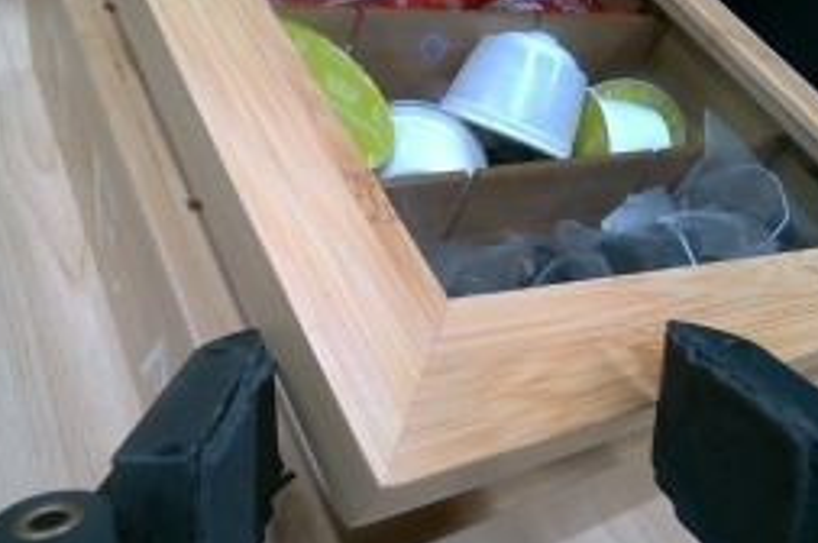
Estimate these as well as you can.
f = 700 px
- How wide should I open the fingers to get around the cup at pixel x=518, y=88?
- 3.9 cm.
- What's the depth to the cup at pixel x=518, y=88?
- 21.4 cm.
